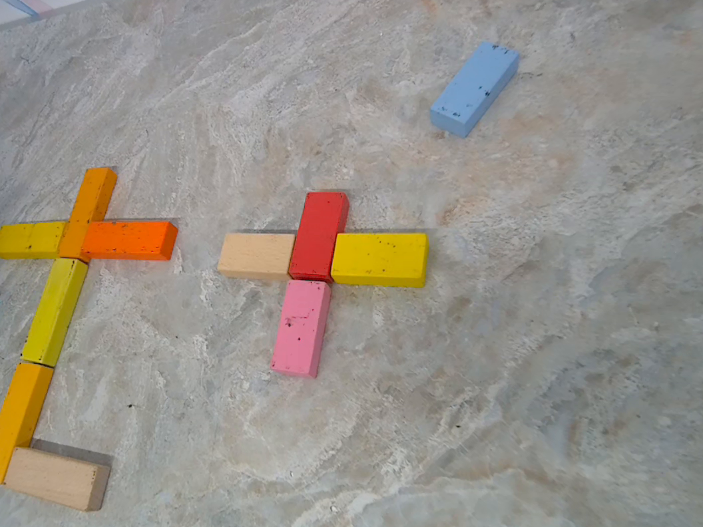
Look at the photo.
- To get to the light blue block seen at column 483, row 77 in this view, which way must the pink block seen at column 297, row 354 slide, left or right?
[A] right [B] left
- [A]
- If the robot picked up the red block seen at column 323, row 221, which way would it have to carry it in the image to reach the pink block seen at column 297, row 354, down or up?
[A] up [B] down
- [B]
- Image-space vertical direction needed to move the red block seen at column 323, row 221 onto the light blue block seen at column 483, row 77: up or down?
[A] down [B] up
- [B]
